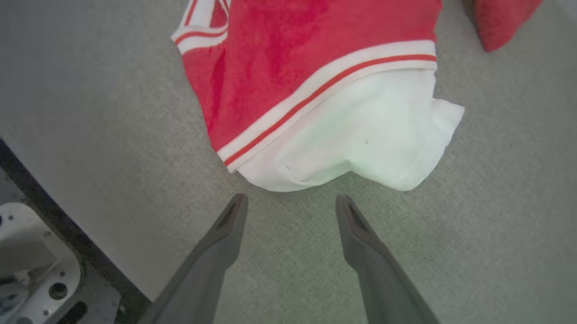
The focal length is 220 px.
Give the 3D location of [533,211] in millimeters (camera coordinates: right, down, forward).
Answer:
(194, 38, 167)

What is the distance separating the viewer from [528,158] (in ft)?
0.56

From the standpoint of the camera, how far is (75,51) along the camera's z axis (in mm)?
146

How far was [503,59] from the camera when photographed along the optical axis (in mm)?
174

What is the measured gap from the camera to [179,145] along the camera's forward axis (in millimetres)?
149

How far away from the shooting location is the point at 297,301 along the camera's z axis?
5.96 inches

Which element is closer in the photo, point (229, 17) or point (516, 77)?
point (229, 17)

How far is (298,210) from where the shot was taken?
0.15 m

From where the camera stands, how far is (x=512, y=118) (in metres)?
0.17

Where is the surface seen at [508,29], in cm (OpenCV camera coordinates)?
(17.3, -10.5, 16.6)

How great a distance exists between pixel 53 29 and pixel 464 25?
0.30m

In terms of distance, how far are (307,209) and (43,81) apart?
0.668 ft

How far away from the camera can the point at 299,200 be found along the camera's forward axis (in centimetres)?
15.3

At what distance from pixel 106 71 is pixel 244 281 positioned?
0.558 feet

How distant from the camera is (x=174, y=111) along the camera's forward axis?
0.15 meters

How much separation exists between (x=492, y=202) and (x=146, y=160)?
0.25 meters

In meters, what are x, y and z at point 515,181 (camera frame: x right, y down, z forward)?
(0.176, 0.014, 0.166)

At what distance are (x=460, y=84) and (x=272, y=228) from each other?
0.574 ft

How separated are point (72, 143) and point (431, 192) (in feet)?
0.83
